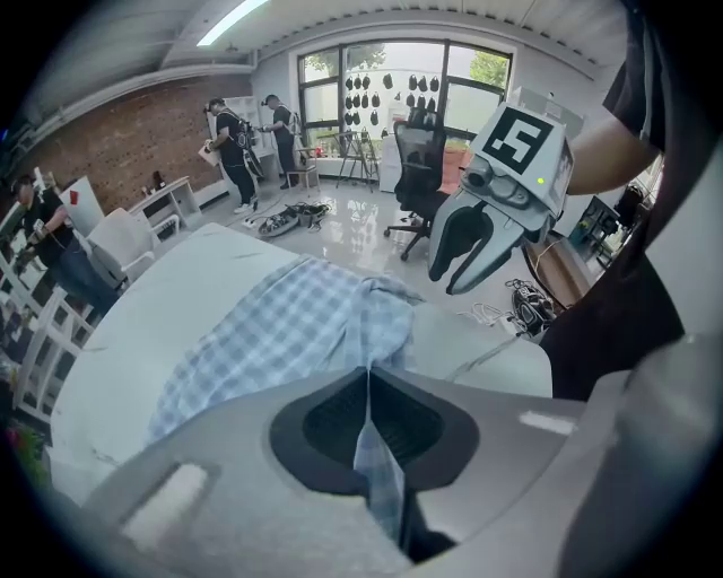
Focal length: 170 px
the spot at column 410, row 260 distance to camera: 141.9cm
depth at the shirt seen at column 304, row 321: 16.6cm
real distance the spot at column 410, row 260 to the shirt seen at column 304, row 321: 135.1cm
